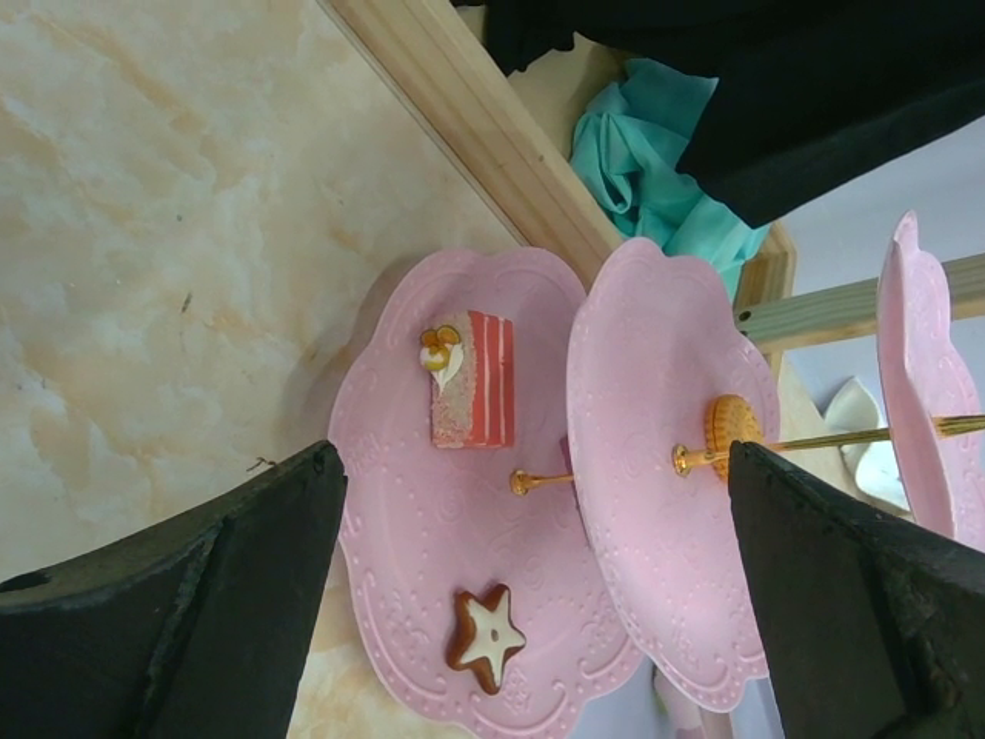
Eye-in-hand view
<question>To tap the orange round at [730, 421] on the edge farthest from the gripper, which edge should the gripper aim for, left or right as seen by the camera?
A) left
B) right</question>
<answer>B</answer>
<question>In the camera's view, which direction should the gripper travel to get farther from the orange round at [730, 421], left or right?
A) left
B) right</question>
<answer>A</answer>
